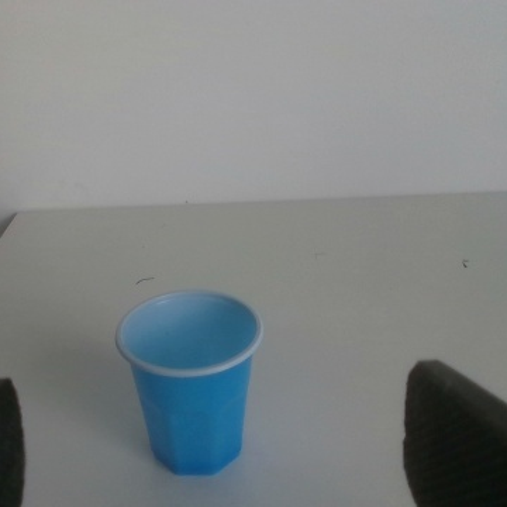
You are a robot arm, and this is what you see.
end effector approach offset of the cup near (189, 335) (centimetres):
21.0
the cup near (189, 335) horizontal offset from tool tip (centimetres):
left: 0.9
